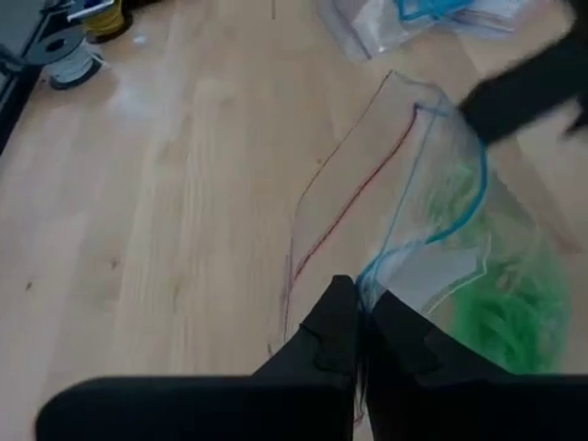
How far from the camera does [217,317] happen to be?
26.1cm

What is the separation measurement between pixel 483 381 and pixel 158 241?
29.7 centimetres

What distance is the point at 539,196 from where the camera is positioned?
0.811 ft

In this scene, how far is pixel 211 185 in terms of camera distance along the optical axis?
330mm

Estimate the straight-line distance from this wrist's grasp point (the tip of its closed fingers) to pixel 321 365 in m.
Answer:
0.050

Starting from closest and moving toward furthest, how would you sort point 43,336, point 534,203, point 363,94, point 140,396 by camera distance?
point 140,396 → point 534,203 → point 43,336 → point 363,94

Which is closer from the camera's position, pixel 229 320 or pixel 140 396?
pixel 140 396

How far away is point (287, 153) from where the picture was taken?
328mm

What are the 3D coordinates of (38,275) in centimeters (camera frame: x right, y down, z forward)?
(-19.9, 4.3, 32.3)

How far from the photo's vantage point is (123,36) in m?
0.517

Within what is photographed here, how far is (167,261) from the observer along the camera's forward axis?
0.298 m

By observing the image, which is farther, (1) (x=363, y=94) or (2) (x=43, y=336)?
(1) (x=363, y=94)

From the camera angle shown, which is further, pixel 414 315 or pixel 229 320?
pixel 229 320

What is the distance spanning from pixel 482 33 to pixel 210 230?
0.296 meters

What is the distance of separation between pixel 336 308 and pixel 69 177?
376 mm

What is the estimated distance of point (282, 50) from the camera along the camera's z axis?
412 mm

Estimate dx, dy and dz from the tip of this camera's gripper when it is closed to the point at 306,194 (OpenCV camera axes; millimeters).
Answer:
(-8, -40, 189)

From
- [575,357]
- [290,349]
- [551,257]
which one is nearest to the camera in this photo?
[290,349]

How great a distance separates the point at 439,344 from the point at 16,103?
547 mm

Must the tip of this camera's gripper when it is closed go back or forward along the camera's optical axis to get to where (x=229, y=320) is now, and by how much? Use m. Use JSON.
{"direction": "forward", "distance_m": 0.150}

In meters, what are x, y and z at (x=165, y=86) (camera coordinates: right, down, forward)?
(-0.134, -0.141, 0.428)

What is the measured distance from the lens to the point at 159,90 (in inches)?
16.79

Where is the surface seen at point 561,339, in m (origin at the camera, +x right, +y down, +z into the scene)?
(0.142, 0.063, 0.198)

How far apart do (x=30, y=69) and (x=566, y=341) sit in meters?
0.595

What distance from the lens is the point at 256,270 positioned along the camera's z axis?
0.896 feet

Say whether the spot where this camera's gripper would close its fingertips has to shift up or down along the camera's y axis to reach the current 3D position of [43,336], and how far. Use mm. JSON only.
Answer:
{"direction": "down", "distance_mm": 61}

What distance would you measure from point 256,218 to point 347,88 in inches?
5.90
